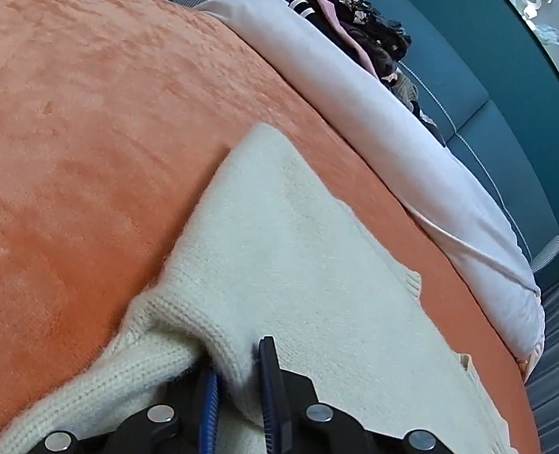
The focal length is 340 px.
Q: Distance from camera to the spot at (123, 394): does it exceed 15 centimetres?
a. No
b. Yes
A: a
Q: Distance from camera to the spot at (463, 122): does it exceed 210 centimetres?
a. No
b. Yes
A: a
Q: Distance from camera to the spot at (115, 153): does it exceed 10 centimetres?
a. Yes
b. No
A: a
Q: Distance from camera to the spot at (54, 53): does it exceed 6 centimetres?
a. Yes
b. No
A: a
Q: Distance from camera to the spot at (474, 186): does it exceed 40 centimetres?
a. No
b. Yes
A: b
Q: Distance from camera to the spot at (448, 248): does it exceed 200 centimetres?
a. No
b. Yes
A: a
